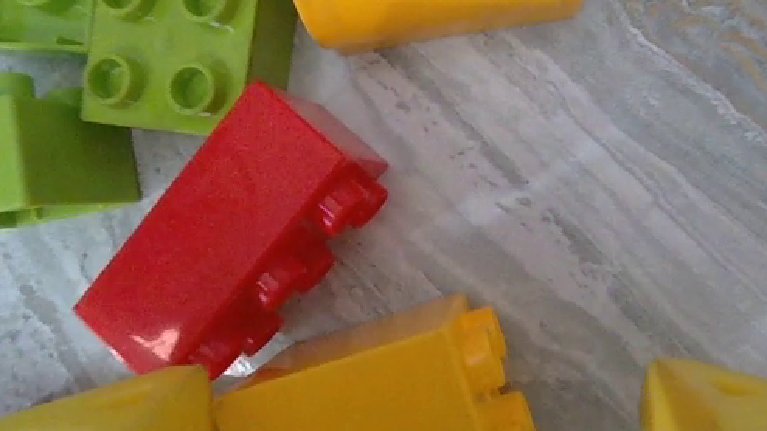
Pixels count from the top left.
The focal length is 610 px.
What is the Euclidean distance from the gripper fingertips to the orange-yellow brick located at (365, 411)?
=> 1.0 centimetres
